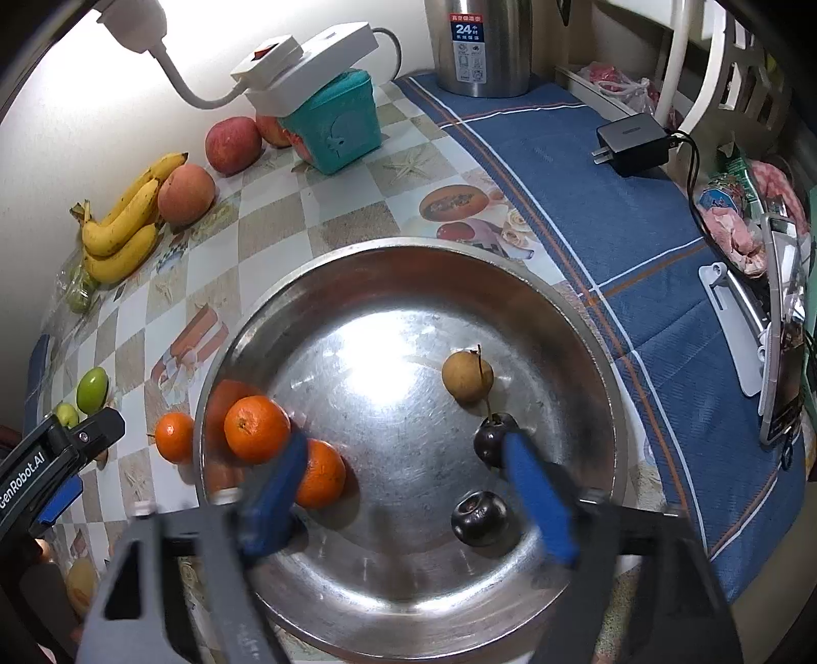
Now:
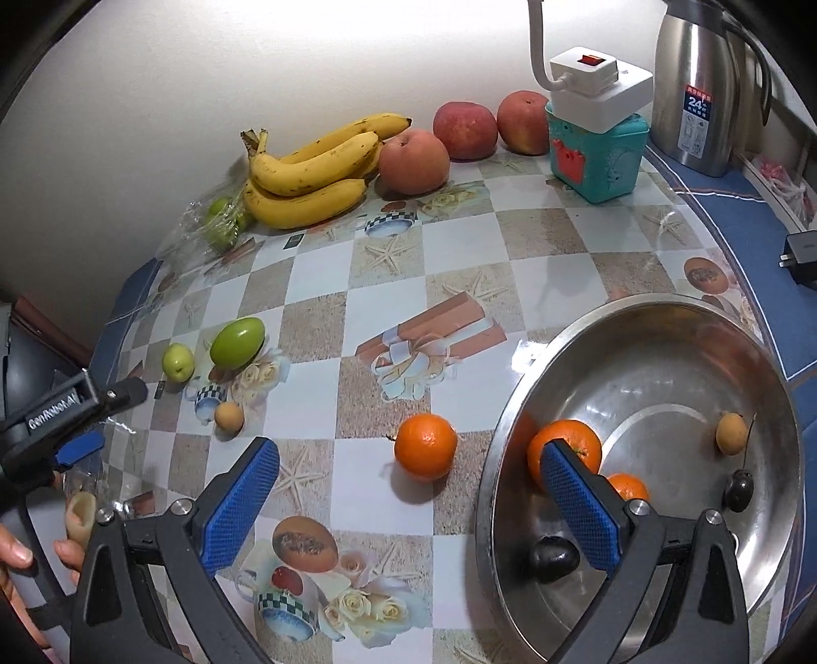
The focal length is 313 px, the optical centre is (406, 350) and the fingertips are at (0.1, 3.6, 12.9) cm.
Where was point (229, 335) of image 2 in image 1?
[84, 385]
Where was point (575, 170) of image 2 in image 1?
[304, 151]
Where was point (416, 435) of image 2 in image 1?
[163, 430]
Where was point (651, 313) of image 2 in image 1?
[335, 273]
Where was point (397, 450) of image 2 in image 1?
[157, 445]
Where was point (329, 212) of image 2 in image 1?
[136, 261]
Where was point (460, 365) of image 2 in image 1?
[202, 367]
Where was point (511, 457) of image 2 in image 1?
[212, 437]
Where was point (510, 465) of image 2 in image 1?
[213, 444]
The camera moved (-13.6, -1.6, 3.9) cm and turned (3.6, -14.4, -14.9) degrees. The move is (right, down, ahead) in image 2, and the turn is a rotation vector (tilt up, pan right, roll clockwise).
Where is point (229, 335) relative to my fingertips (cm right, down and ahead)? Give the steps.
Match in image 1: (84, 385)
Lens distortion: too large to triangulate
Depth by eye ≈ 23.5 cm
Right of the camera ≈ -15.1 cm
Down from the camera ≈ -1.3 cm
From the fingertips = (right, down, depth) - fingertips = (-15.1, -1.3, 23.5) - (0.1, 3.6, 12.9) = (-15.2, -4.9, 10.6) cm
If I closed now, would that point be between the fingertips? no
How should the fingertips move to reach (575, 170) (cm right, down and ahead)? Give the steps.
Match in image 1: (304, 151)
Lens distortion: too large to triangulate
Depth by eye ≈ 21.8 cm
Right of the camera ≈ 15.2 cm
Down from the camera ≈ -16.2 cm
From the fingertips = (right, down, depth) - fingertips = (15.2, -16.2, 21.8) - (0.1, 3.6, 12.9) = (15.1, -19.8, 8.9) cm
If I closed now, would that point be between the fingertips? no
